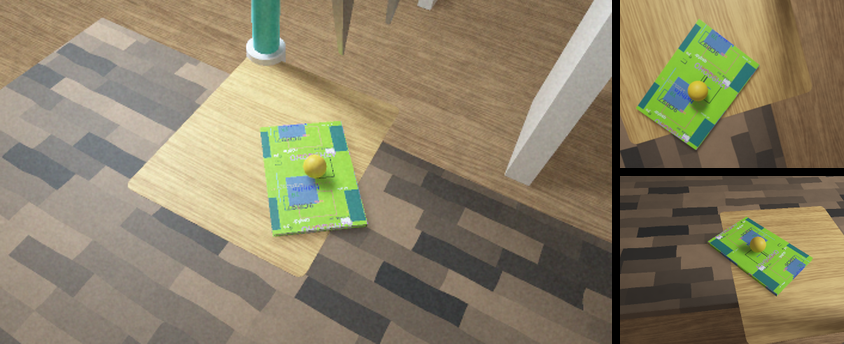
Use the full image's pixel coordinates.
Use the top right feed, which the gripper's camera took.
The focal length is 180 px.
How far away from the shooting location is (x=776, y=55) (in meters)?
0.42

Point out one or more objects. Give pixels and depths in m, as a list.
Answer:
- ball (697, 90): 0.363 m
- book (690, 66): 0.401 m

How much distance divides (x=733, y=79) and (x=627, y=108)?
252mm

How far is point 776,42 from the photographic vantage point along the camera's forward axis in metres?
0.42

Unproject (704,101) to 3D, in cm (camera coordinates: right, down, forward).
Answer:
(-6.3, 4.0, 40.7)

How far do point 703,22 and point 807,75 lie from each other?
261 mm

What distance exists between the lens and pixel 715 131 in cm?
42.2

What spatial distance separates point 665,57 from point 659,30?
0.06 metres

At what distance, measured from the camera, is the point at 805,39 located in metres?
1.35

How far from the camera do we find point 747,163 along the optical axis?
0.43 m

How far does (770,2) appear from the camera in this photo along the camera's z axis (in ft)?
1.35

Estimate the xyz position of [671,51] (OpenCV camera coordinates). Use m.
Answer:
(-0.134, -0.073, 0.406)

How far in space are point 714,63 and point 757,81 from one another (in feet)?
0.35

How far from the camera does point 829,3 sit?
1.34 m

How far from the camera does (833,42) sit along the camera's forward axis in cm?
135.8
